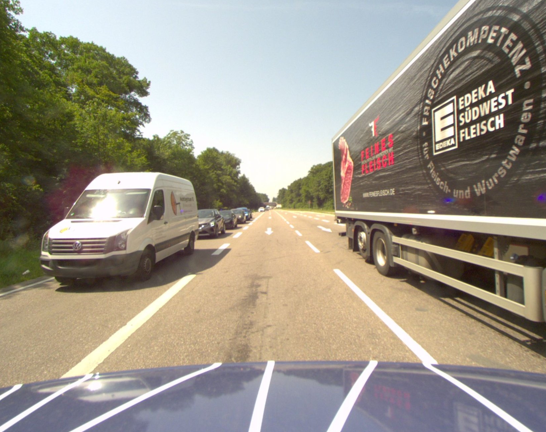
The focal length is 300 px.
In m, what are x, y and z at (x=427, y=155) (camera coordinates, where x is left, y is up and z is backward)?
(-2.15, 0.85, -4.21)

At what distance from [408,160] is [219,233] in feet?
43.5

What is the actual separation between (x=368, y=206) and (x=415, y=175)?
2.36 meters

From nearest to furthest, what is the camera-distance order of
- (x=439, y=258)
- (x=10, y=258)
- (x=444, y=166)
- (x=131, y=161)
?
(x=444, y=166), (x=439, y=258), (x=10, y=258), (x=131, y=161)

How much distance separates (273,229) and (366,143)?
15.6 metres

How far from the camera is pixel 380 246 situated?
6.52 metres

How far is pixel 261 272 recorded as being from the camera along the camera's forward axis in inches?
304

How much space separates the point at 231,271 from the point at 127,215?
10.1ft

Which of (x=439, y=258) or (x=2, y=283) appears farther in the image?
(x=2, y=283)

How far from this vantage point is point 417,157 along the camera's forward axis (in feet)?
14.8

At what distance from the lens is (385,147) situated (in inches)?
228

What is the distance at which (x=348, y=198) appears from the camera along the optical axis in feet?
28.0

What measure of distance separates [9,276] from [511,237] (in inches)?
387

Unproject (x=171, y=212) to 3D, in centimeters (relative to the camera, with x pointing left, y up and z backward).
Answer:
(284, 11, -847)

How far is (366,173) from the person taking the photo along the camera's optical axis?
680 centimetres

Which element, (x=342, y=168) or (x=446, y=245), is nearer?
(x=446, y=245)

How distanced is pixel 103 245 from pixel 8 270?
4.12 m

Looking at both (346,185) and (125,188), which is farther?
(346,185)

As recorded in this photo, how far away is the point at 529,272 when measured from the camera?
10.8 feet

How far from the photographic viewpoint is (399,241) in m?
5.81

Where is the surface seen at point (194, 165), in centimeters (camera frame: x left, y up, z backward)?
(1381, 902, -5313)

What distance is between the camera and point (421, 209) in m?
4.50

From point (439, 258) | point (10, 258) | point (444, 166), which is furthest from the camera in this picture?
point (10, 258)
